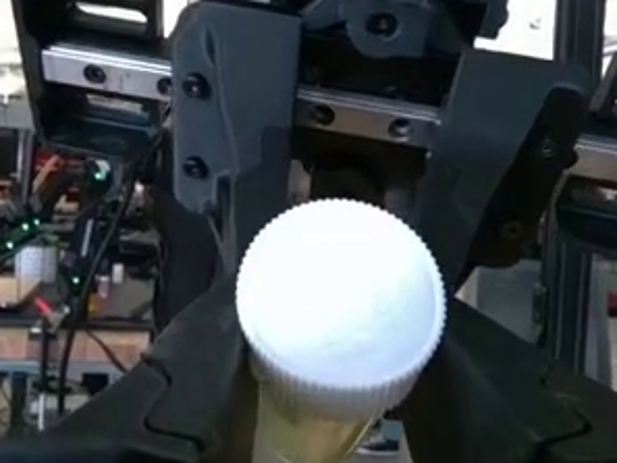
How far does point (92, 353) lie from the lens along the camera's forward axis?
1.566 m

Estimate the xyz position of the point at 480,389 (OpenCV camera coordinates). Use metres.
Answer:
(0.018, 0.017, 0.073)

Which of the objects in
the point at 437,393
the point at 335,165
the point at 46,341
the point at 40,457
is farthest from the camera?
the point at 46,341

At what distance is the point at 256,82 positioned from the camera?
0.492 ft

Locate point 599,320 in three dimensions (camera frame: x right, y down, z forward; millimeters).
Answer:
(263, 80, 628)

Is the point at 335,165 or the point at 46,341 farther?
the point at 46,341

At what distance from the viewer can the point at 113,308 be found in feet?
6.225

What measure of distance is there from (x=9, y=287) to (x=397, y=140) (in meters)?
1.926

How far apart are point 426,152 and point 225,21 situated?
0.060 metres

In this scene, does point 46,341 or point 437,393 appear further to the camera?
point 46,341

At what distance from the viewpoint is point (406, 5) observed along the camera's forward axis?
15.2 cm

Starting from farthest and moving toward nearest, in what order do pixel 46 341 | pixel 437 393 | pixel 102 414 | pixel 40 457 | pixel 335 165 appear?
pixel 46 341 → pixel 335 165 → pixel 437 393 → pixel 102 414 → pixel 40 457

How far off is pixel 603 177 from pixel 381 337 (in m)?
0.111

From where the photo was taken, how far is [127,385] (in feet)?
0.225

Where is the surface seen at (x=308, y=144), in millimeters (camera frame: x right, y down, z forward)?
(0, -22, 171)

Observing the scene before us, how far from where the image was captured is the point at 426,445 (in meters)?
0.089

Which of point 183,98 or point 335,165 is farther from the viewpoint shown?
point 335,165

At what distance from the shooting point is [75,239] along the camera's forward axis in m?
1.871

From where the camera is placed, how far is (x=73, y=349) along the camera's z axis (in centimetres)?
155.6

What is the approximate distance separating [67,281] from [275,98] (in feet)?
6.009

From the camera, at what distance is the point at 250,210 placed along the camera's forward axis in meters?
0.155
